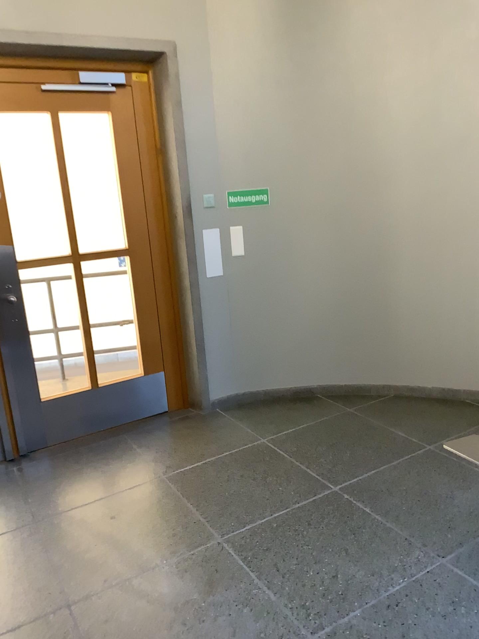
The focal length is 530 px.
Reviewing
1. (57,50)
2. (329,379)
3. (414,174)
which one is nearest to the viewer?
(57,50)

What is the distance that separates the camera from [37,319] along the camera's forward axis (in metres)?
4.32

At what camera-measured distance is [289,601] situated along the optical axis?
2.05 metres

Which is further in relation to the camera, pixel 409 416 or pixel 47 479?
pixel 409 416

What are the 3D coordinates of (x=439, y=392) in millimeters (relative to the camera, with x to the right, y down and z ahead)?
(1451, 574, 3838)

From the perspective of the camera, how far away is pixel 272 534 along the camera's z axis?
7.98 ft

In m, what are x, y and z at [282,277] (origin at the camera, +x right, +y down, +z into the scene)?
(0.31, -0.26, 3.83)

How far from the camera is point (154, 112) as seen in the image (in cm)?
340

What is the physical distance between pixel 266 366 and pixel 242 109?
5.98 feet

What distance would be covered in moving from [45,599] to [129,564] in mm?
357

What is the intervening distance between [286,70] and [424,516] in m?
2.82

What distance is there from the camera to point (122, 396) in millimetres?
3688

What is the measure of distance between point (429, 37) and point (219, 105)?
1.38 metres

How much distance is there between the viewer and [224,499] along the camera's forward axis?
273 centimetres

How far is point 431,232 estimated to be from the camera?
3.58m

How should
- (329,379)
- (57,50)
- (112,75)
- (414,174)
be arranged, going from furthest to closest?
(329,379), (414,174), (112,75), (57,50)

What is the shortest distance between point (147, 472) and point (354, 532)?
124 centimetres

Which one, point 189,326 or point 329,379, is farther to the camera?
point 329,379

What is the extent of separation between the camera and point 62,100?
3172mm

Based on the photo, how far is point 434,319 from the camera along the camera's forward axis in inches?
146

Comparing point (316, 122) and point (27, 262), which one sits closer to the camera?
point (27, 262)

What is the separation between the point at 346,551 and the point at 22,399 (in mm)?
2139

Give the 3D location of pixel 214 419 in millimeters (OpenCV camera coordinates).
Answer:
(-169, 755, 3752)
